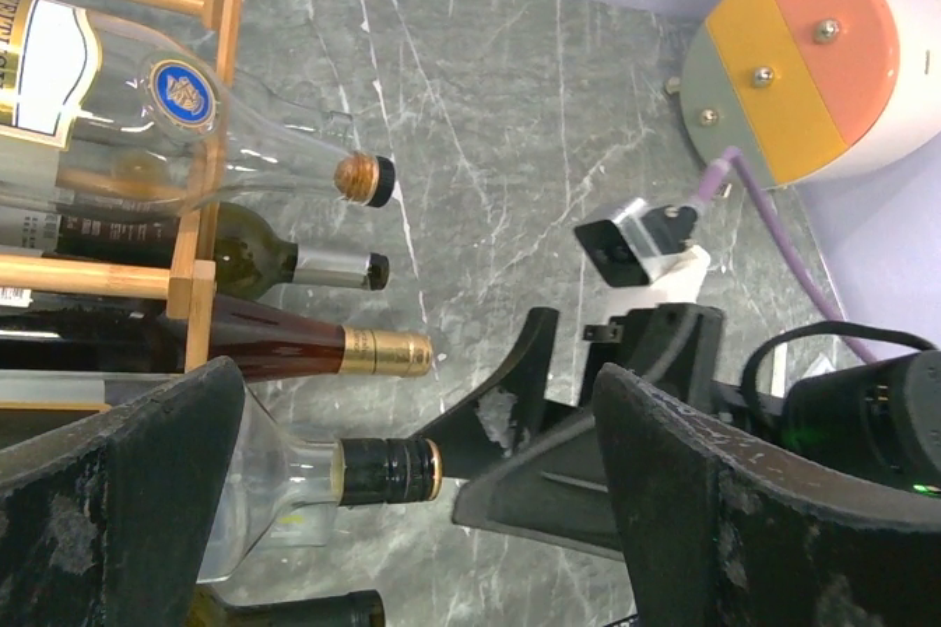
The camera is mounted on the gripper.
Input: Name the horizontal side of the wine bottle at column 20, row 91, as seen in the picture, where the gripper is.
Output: Right
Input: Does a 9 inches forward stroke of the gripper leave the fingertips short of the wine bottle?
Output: No
